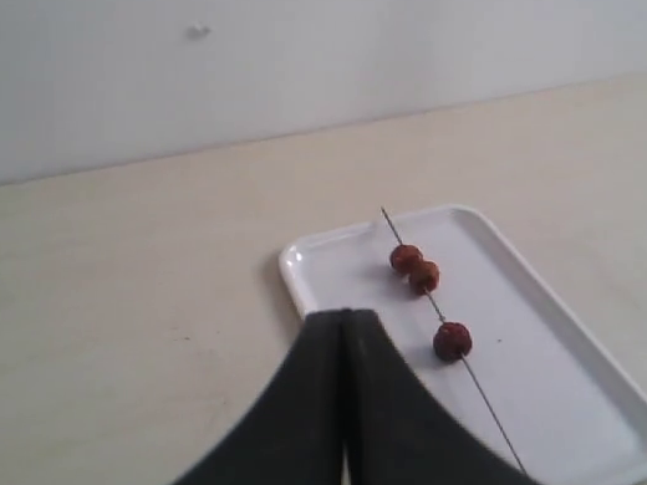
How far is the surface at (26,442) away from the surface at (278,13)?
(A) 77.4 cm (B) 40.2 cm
(B)
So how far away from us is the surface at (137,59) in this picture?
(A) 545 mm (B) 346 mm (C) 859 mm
(A)
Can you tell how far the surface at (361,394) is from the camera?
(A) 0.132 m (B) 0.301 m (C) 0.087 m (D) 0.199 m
(C)
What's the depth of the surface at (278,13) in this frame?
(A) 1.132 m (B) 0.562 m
(B)
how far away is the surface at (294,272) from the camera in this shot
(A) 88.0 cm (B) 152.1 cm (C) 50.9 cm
(C)
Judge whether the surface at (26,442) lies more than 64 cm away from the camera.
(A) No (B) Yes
(A)
